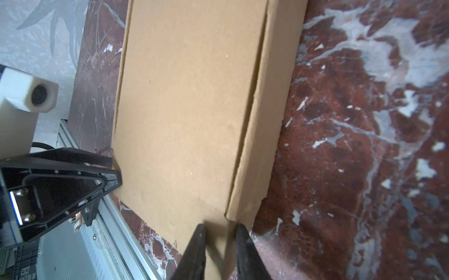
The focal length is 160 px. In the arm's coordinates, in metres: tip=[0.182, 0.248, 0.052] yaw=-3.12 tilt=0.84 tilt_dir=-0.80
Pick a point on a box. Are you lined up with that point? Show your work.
Box: at (208, 63)
Spot straight below the gripper: (216, 231)
Offset right in the picture ≈ 0.003 m
Offset up in the picture ≈ 0.093 m
Picture right, in the arm's axes = (cos(yaw), sin(yaw)) = (cos(-3.12), sin(-3.12)) = (-1.000, -0.022)
Picture up, in the arm's axes = (-sin(yaw), cos(yaw)) = (0.022, -1.000)
Move = offset right × picture right + offset up × picture up = 0.003 × (-1.000, -0.022) + 0.093 × (0.022, -1.000) = (-0.001, -0.093) m
Goal = tip + move = (0.182, 0.248) + (-0.001, -0.093) = (0.181, 0.155) m
Distance to move = √((-0.001)² + (-0.093)²) = 0.093 m
Lined up (within 0.02 m)? 0.093 ≥ 0.02, so no
